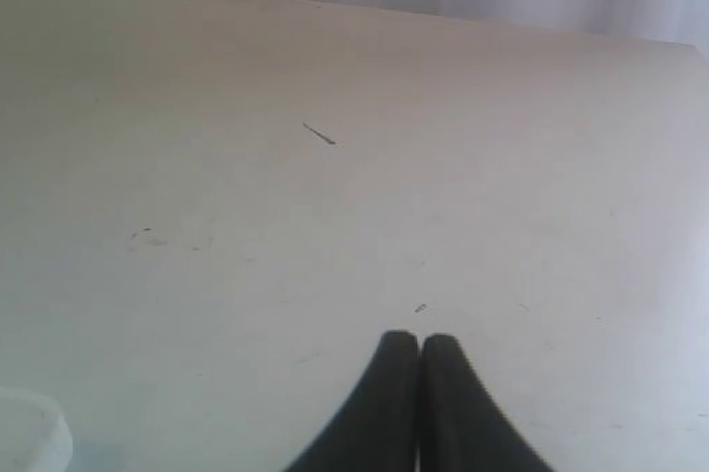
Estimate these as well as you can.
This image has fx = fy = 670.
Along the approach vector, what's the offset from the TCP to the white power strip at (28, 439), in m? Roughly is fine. ~0.10 meters
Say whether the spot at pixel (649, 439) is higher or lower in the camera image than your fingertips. lower
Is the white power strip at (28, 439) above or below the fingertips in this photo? below
